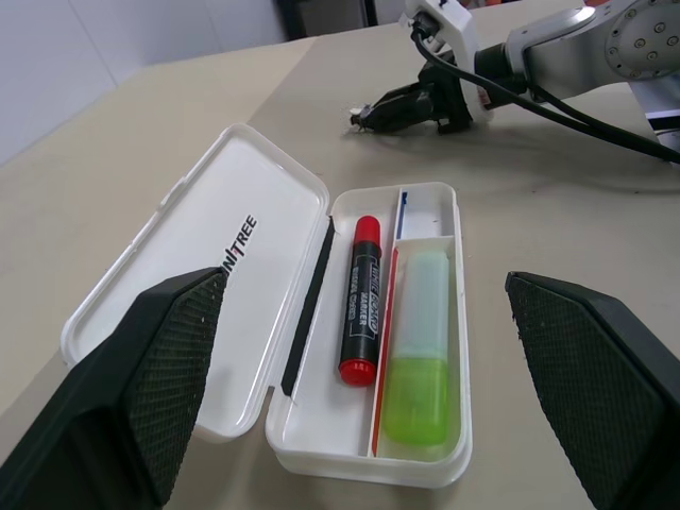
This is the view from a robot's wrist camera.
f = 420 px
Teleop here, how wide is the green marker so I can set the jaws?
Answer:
2.8 centimetres
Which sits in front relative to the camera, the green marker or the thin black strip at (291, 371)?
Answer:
the green marker
